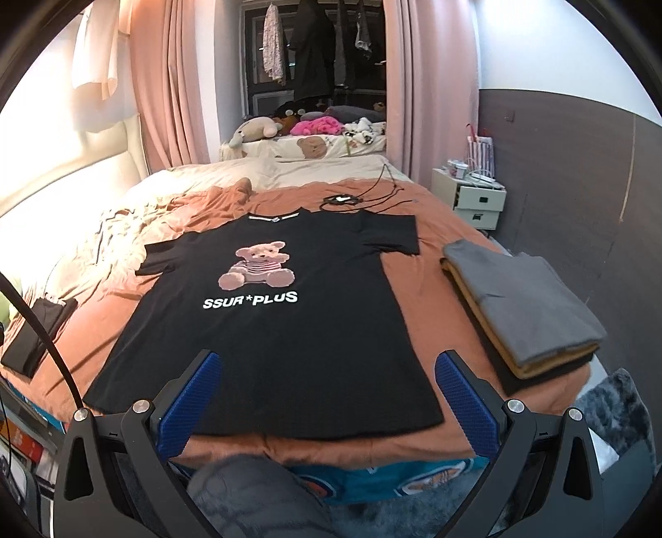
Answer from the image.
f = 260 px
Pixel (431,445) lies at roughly 25 cm from the camera.
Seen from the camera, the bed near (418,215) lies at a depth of 81 cm.
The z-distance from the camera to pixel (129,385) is 29 cm.
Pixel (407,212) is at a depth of 84 cm.
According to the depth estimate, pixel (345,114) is 173 cm from the camera.
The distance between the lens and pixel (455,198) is 149 cm.
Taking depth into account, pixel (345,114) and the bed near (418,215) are 139 cm apart.
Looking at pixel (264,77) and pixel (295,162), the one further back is pixel (264,77).
